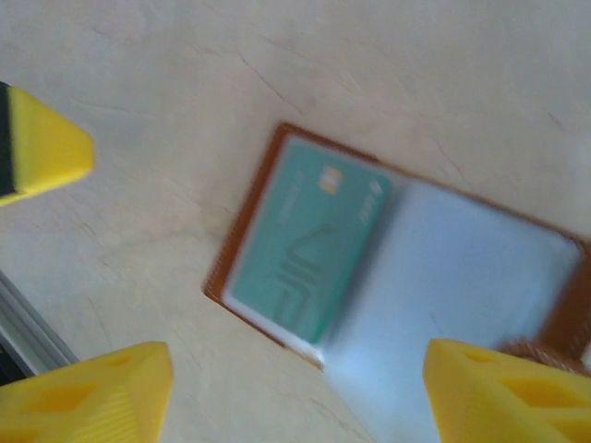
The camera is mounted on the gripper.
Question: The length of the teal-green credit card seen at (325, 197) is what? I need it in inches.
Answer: Somewhere around 3.5 inches.

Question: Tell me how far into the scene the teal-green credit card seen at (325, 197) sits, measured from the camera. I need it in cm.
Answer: Close to 17.1 centimetres.

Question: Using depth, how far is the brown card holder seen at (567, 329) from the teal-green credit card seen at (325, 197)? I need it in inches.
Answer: 4.2 inches

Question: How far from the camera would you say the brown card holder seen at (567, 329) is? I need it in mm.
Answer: It's about 130 millimetres away.

